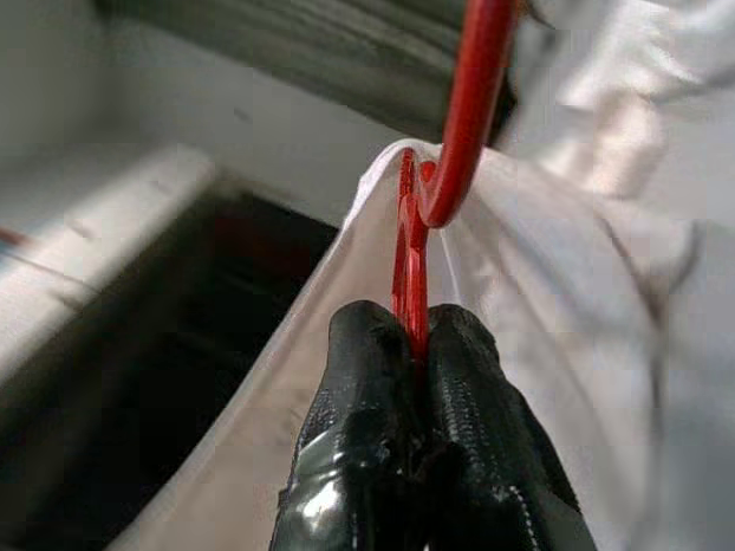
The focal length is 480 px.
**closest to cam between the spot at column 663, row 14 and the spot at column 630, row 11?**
The spot at column 663, row 14.

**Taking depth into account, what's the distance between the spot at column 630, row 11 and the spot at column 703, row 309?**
0.252 m.

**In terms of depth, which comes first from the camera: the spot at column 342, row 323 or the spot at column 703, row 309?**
The spot at column 342, row 323.

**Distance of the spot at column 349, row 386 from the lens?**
0.067 m.

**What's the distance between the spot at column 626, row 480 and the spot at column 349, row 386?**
0.181 m.

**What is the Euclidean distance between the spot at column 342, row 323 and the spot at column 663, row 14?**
0.305 m.

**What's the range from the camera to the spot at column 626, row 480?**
0.194 m.

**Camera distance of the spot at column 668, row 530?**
0.170 m.

